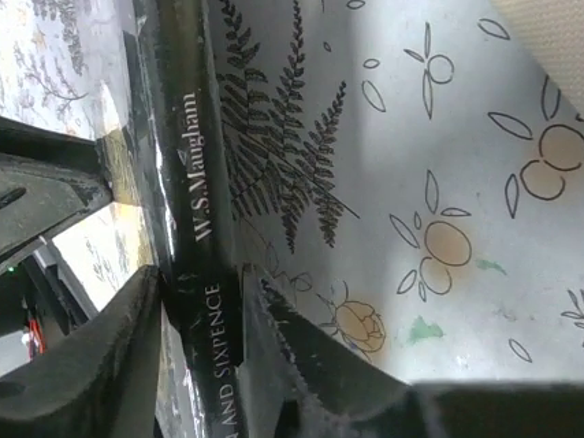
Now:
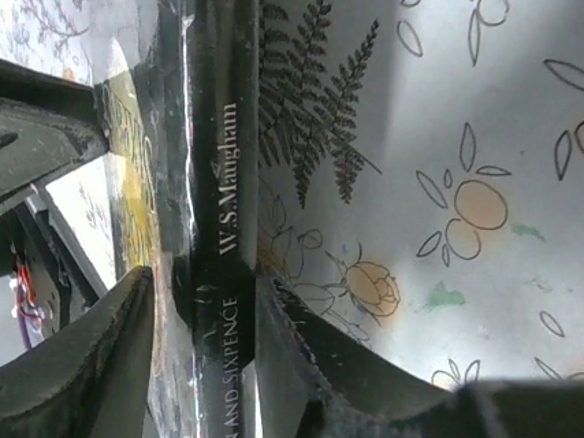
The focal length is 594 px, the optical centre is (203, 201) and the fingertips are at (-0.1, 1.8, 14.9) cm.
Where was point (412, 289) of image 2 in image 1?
[395, 324]
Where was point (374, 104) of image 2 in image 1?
[348, 155]
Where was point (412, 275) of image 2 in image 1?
[394, 312]
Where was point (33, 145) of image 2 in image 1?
[41, 199]
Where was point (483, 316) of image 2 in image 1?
[459, 347]
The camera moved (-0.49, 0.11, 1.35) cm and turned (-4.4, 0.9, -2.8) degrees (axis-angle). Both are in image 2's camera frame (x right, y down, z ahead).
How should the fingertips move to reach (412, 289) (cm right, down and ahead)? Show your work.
Match in image 1: (395, 324)
Lens distortion: small
With the camera's turn undone = (395, 324) rotated by (4.4, -0.9, 2.8) degrees = (377, 285)
Disparity in x = 377 - 412 = -35 px
Pixels from centre = 377 - 203 = 174 px
Depth = (focal length * move right - pixels from centre * move ahead) / disparity = (594 * (-0.49) - 174 * 1.35) / (-35) = (-291.06 - 234.9) / (-35) = -525.96 / (-35) = 15.0 cm
Right of the camera = (x - centre x) * depth / focal length = (412 - 203) * 15.0 / 594 = 5.3 cm
Down from the camera = (y - centre y) * depth / focal length = (289 - 201) * 15.0 / 594 = 2.2 cm
Offset = (right, down, depth) - fingertips = (5.3, 2.2, 15.0) - (-0.1, 1.8, 14.9) = (5.4, 0.4, 0.1) cm
Between the fingers? no
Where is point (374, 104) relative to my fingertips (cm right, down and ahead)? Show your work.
Match in image 1: (348, 155)
Lens distortion: small
With the camera's turn undone = (348, 155) rotated by (4.4, -0.9, 2.8) degrees = (343, 116)
Disparity in x = 343 - 374 = -31 px
Pixels from centre = 343 - 203 = 140 px
Depth = (focal length * move right - pixels from centre * move ahead) / disparity = (594 * (-0.49) - 140 * 1.35) / (-31) = (-291.06 - 189) / (-31) = -480.06 / (-31) = 15.5 cm
Right of the camera = (x - centre x) * depth / focal length = (374 - 203) * 15.5 / 594 = 4.5 cm
Down from the camera = (y - centre y) * depth / focal length = (104 - 201) * 15.5 / 594 = -2.5 cm
Offset = (right, down, depth) - fingertips = (4.5, -2.5, 15.5) - (-0.1, 1.8, 14.9) = (4.6, -4.3, 0.6) cm
Between the fingers? no
